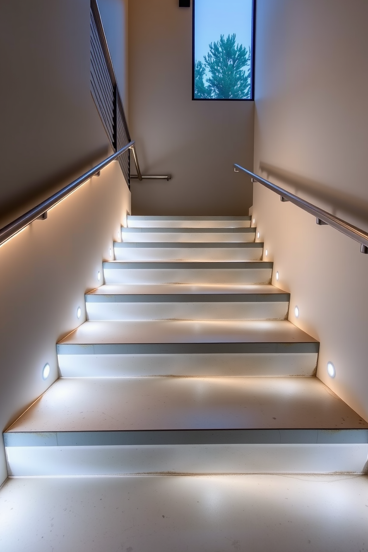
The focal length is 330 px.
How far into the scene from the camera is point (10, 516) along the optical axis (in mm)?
1188

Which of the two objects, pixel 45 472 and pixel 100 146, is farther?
pixel 100 146

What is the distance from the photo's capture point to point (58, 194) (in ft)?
5.60

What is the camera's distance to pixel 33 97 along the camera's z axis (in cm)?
158

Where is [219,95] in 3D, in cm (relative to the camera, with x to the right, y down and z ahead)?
(56, -289, 527)

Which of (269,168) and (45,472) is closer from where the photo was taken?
(45,472)

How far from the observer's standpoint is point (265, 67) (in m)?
3.55

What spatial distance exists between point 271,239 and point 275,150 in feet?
2.76

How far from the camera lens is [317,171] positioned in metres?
2.12

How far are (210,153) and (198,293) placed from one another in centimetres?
349

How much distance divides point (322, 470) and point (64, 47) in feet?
8.79

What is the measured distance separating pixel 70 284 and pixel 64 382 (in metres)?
0.64

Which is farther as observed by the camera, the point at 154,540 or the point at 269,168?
the point at 269,168

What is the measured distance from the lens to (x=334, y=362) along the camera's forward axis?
1.78 m

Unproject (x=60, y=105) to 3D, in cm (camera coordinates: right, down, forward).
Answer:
(-73, -102, 196)

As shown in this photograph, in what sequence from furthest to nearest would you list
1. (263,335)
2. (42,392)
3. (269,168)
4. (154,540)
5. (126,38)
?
1. (126,38)
2. (269,168)
3. (263,335)
4. (42,392)
5. (154,540)

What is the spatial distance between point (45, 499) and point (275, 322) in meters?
1.79

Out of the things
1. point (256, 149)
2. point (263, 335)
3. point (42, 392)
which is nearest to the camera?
point (42, 392)

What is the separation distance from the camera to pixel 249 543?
1.12 m

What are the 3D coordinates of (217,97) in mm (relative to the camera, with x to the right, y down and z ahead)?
(530, -2842, 5260)

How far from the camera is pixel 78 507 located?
124 centimetres

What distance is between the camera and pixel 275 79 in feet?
10.4

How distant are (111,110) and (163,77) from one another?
6.87 ft
